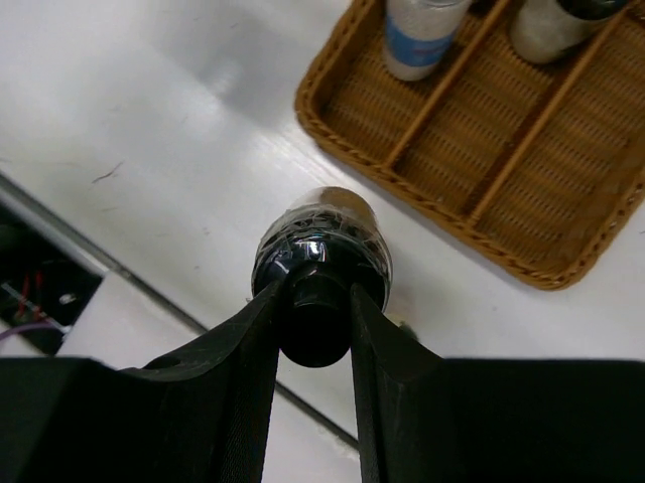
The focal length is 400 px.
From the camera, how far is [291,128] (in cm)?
40.4

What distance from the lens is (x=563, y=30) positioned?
12.30 inches

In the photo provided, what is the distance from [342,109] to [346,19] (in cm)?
8.1

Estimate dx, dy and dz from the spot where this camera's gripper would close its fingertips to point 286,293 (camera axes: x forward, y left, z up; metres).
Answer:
(-0.009, 0.010, 0.000)

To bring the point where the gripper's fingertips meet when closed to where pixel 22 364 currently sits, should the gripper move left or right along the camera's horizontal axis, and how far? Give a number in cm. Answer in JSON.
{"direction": "left", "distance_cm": 2.1}

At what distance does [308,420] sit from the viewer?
411 mm

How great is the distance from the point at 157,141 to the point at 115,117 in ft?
0.177

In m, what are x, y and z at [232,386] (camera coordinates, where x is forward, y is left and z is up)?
(0.072, 0.018, -0.027)

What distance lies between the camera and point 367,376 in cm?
6.3

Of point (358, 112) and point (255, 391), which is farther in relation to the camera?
point (358, 112)

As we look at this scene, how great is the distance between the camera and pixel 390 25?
307 millimetres

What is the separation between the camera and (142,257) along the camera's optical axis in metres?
0.423

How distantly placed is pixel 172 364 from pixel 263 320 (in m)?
0.036

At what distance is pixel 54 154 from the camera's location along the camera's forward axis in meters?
0.425

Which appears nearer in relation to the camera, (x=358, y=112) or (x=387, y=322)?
(x=387, y=322)

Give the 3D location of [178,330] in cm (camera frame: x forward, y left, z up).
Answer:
(41.7, 16.1, -9.8)

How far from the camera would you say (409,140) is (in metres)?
0.345

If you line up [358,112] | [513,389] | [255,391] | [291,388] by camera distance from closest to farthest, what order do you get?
[513,389] → [255,391] → [358,112] → [291,388]

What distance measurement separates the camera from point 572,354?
39.4cm

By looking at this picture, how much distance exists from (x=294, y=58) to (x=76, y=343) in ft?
1.263

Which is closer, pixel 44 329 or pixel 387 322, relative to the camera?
pixel 387 322

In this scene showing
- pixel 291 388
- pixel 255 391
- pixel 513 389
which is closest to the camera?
pixel 513 389

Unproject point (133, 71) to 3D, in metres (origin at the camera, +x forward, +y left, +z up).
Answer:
(0.414, 0.209, 0.177)

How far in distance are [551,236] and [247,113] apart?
0.327 metres

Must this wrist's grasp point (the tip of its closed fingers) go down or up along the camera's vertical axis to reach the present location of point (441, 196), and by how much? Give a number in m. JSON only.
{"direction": "up", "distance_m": 0.060}

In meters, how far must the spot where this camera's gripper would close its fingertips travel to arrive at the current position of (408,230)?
0.266

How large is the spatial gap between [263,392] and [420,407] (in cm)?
6.9
